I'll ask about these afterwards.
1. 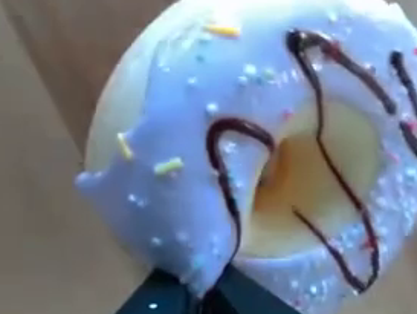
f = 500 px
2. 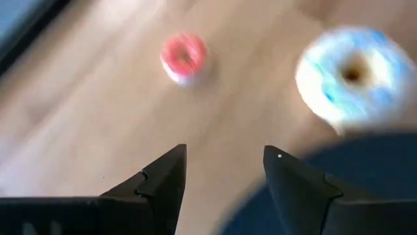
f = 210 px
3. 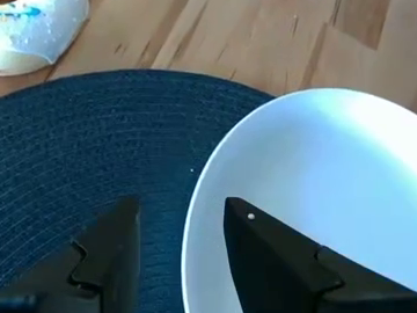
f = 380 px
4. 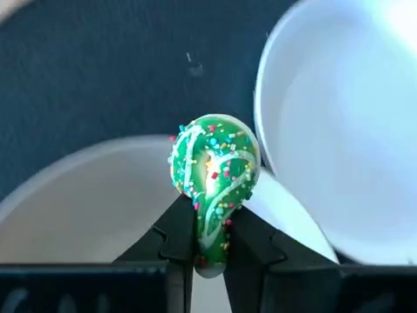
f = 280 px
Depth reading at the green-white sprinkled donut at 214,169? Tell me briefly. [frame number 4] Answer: Its depth is about 0.085 metres.
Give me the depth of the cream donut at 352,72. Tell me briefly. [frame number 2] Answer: Its depth is about 0.176 metres.
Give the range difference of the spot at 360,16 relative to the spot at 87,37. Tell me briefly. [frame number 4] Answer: 0.052 metres more distance.
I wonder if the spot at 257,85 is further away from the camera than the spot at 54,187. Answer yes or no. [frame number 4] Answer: Yes
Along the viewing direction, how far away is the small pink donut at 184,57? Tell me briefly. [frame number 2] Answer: Roughly 0.211 metres from the viewpoint.
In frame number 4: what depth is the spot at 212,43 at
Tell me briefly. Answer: 0.198 metres or so.
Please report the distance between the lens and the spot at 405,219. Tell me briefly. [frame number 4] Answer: Around 0.213 metres.
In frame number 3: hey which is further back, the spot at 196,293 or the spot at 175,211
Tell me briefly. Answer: I think the spot at 175,211.
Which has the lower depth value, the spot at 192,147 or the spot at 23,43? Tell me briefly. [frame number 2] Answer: The closer one is the spot at 192,147.
